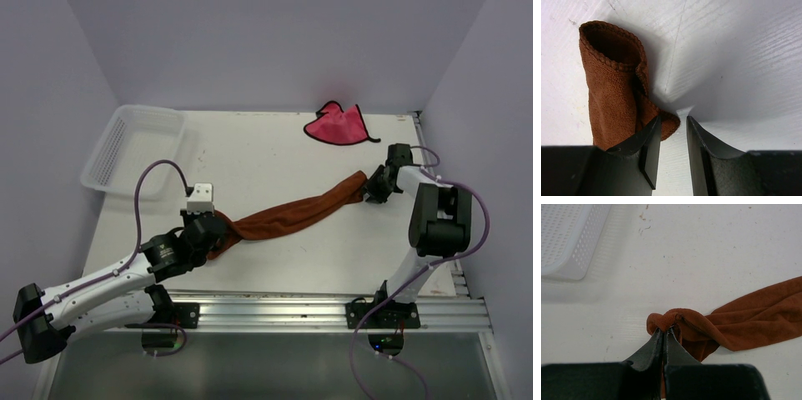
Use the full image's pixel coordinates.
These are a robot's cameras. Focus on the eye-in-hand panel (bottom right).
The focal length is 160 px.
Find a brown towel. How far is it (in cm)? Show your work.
Position in the image: (753, 314)
Opposite edges: (724, 304), (736, 351)
Size in pixels = √((736 − 724)² + (351 − 304)²) = 49 px
True size ≈ 8.4 cm
Distance = focal length × true size ÷ size in pixels = 160 × 8.4 ÷ 49 = 27.4 cm
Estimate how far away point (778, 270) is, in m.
0.331
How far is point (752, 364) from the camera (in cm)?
27.7
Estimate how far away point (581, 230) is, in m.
0.256
